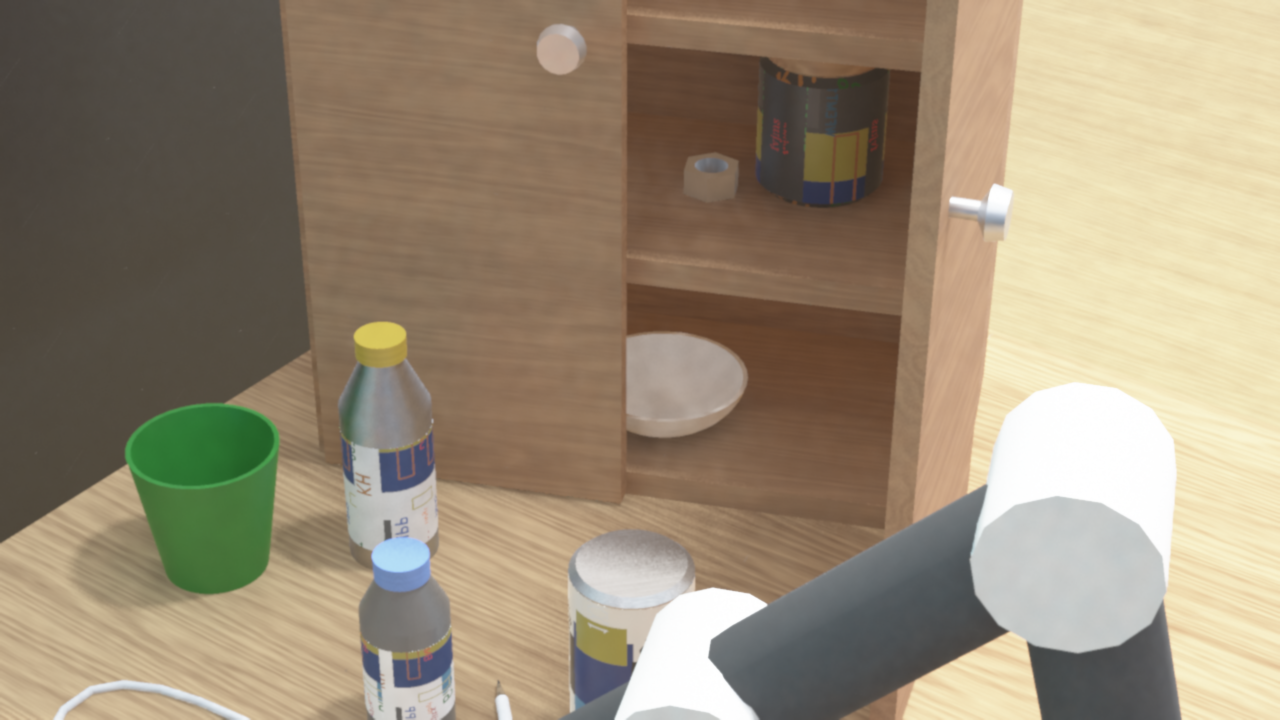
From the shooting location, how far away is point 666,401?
1432 mm

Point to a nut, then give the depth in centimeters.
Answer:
(711, 177), 133.9 centimeters

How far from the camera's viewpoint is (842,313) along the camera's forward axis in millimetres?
1502

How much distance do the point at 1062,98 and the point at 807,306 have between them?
2592 mm

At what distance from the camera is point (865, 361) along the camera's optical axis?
1483 millimetres

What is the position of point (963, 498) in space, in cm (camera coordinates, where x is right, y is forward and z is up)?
(10.9, 72.6, -4.7)

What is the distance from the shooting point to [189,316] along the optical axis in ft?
5.514

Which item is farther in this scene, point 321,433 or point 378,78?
point 321,433

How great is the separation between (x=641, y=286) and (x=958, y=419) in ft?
1.234

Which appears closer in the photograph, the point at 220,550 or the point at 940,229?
the point at 940,229

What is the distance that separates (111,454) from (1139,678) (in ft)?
3.598

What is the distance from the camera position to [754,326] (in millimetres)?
1522

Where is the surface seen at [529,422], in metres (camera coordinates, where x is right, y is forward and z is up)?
(-0.069, 1.348, -0.039)

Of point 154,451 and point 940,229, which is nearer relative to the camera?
point 940,229

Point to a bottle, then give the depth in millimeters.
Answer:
(387, 446), 1260 millimeters

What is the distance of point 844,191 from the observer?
4.369ft

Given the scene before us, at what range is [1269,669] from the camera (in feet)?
4.053

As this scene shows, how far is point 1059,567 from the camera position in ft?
2.256

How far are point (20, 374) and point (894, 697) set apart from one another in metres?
0.722
